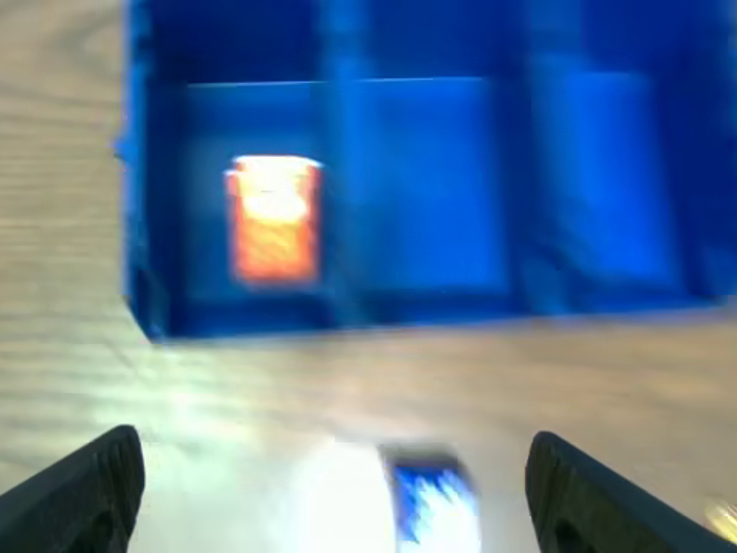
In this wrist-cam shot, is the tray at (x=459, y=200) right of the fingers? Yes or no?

yes

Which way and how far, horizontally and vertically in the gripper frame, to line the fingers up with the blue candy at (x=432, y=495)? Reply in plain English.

The sideways and vertical offset from the gripper's axis to the blue candy at (x=432, y=495) is 48 millimeters to the right and 138 millimeters down.

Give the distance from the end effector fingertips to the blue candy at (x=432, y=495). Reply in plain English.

The gap from the gripper tips to the blue candy at (x=432, y=495) is around 183 millimeters.

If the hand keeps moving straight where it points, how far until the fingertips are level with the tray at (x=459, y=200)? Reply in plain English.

Ignoring sideways offset, the tray at (x=459, y=200) is ahead of the fingertips along the gripper's axis by 219 millimeters.

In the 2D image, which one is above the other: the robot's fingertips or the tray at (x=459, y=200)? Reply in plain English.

In the 2D image, the tray at (x=459, y=200) is above the robot's fingertips.

